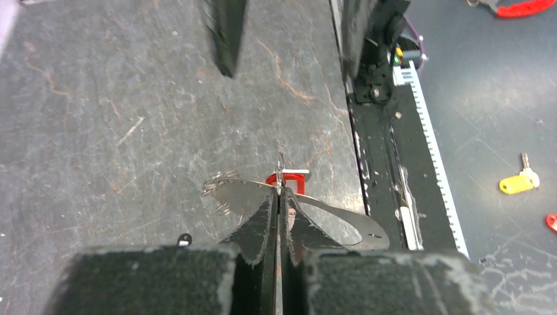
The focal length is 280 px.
(1) Distance of the surface at (273, 18) from the lens? Give it in centimeters. A rough figure will do.
Solution: 58
(2) Judging from the image, how far is the surface at (273, 18) from the surface at (409, 39)? Give it in centimeters. A rough figure will do.
Solution: 27
(3) From this vantage point, how far off is the surface at (268, 39)? Give it in centimeters. A rough figure will do.
Solution: 56
